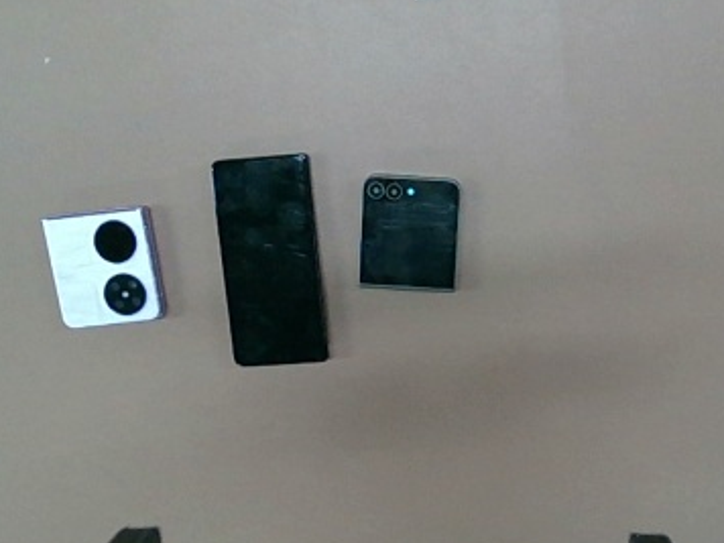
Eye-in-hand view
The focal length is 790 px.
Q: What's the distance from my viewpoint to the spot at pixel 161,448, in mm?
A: about 644 mm
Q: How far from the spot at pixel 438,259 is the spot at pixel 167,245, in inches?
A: about 8.0 in
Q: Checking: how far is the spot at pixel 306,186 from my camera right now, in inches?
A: about 22.9 in
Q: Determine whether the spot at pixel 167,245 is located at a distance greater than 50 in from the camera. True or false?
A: false
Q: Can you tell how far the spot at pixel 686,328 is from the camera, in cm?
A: about 57.9 cm
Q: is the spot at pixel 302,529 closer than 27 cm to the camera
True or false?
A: false
